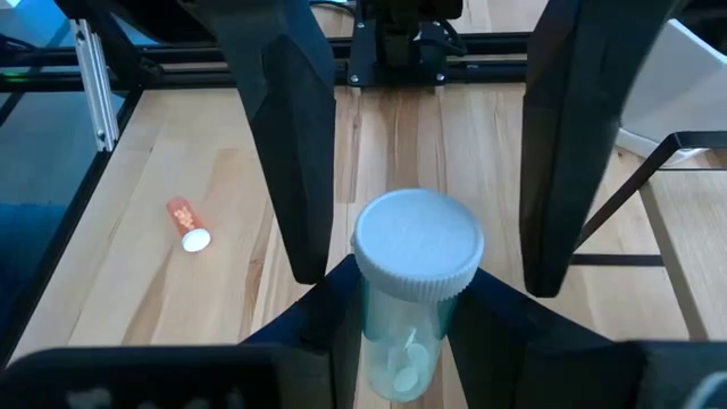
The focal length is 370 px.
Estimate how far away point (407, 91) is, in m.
0.475
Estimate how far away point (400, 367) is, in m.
0.096
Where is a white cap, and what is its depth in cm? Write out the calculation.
Position in the image: (417, 240)
Edges: (353, 244), (483, 244)
Apparent size = 483 - 353 = 130 px
Real size ≈ 2.7 cm
Depth = focal length * real size / apparent size = 370 * 2.7 / 130 = 7.7 cm
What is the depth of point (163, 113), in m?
0.488
